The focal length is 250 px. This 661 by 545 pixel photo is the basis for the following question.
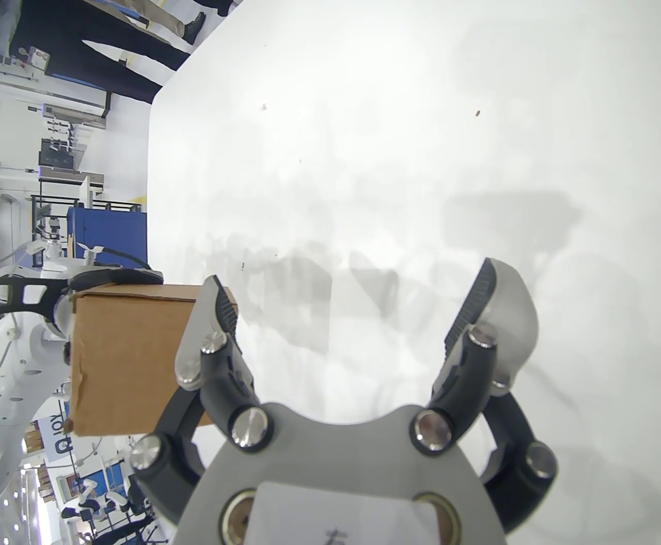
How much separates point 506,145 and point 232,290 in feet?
1.157

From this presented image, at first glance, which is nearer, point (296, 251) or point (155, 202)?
point (296, 251)

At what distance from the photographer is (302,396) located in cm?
27.3

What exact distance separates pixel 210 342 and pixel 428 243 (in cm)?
15.7

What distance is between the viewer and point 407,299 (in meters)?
0.196

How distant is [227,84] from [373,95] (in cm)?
27.9

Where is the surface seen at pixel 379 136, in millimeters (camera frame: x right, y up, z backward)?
(32, 103, -209)

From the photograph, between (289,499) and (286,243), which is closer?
(289,499)

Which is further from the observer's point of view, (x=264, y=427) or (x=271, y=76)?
(x=271, y=76)

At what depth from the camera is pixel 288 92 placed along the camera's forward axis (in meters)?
0.279

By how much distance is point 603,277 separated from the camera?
0.419ft

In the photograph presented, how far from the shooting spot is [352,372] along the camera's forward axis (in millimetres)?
230

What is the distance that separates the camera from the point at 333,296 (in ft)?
0.793

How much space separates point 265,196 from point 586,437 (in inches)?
13.51

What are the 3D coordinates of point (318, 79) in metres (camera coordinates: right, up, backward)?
(-0.024, 0.184, -0.250)

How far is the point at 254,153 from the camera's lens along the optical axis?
0.320 meters

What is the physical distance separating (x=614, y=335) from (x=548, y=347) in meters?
0.032

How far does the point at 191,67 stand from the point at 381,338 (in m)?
0.590

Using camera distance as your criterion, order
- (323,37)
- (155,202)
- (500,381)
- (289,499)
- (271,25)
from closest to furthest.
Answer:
(289,499) → (500,381) → (323,37) → (271,25) → (155,202)

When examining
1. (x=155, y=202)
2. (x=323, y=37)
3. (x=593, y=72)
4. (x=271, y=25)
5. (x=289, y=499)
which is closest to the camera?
(x=289, y=499)

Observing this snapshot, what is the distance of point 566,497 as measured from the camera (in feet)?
0.441

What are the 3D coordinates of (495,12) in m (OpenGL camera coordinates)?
(0.101, 0.163, -0.154)

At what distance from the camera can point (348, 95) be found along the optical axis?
8.94 inches
